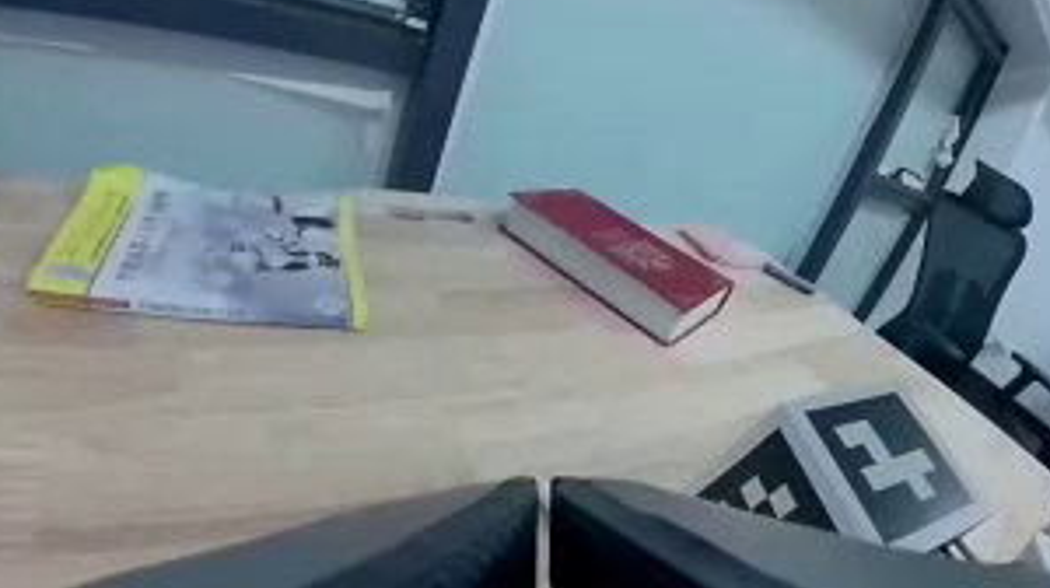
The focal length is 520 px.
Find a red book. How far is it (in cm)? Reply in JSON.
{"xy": [656, 281], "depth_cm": 59.1}
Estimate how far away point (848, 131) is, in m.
1.837
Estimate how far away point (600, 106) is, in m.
1.246
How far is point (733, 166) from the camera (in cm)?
159.5
